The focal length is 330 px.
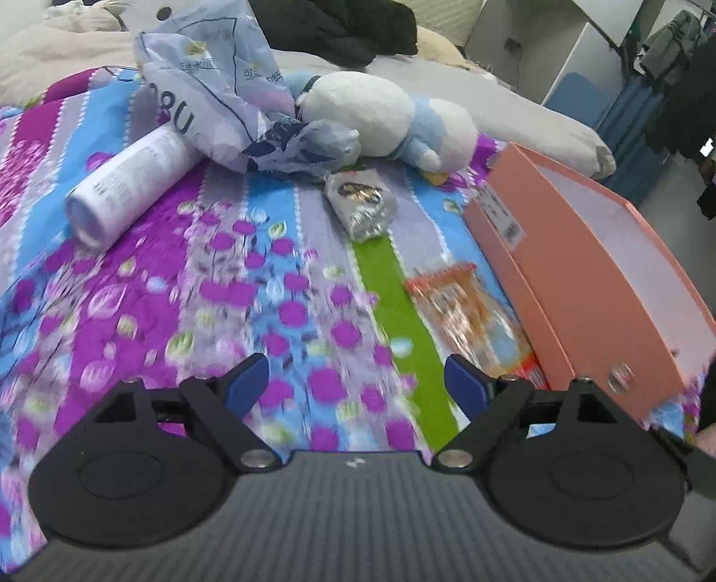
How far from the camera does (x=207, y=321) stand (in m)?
0.206

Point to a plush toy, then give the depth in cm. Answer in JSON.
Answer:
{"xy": [384, 117], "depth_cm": 34.1}

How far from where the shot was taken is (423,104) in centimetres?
37.8

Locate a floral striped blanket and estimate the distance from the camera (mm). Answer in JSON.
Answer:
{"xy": [223, 291], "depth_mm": 227}

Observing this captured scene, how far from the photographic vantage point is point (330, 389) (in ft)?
0.666

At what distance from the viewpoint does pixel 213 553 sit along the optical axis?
3.4cm

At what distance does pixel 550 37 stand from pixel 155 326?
2.399m

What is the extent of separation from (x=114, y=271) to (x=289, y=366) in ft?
0.492

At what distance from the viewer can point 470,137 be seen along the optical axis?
391 mm

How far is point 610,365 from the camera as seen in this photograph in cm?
20.8

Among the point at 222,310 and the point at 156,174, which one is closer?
the point at 222,310

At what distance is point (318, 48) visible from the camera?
0.545 m

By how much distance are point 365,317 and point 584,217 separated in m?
0.435

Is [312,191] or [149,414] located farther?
[312,191]

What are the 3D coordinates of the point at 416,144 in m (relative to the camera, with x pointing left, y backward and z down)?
(-0.072, -0.379, -0.165)

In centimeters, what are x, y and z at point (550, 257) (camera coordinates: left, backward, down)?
(-18.3, -27.9, -2.3)

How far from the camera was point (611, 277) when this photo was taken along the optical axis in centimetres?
21.4

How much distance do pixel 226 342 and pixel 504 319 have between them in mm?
249

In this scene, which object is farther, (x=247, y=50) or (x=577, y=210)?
(x=577, y=210)
